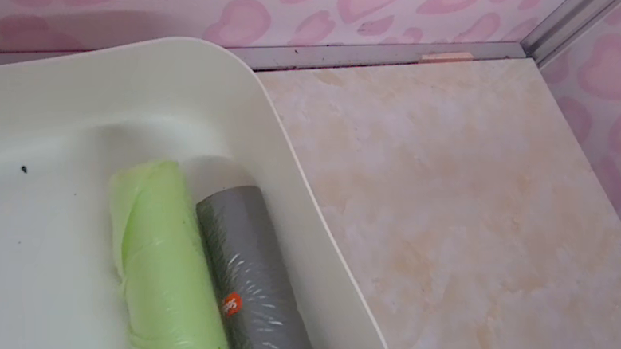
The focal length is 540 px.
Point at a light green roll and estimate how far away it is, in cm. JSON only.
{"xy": [179, 314], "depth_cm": 28.3}
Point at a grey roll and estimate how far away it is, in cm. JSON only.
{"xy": [263, 314], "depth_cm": 31.0}
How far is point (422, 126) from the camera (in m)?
0.502
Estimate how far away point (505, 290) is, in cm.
45.2
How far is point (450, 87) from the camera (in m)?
0.544
